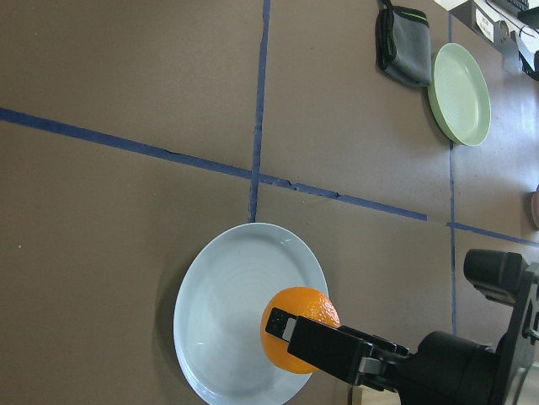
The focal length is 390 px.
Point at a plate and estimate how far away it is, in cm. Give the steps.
Position in the image: (459, 99)
Edges: (446, 45), (471, 145)
Apparent size = sqrt((471 - 446)^2 + (145 - 45)^2) = 103 px
Real size: about 18.5 cm
Distance from the camera = focal length * real size / apparent size = 390 * 18.5 / 103 = 70.0 cm
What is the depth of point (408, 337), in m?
0.561
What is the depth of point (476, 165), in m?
0.732
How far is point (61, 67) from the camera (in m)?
0.333
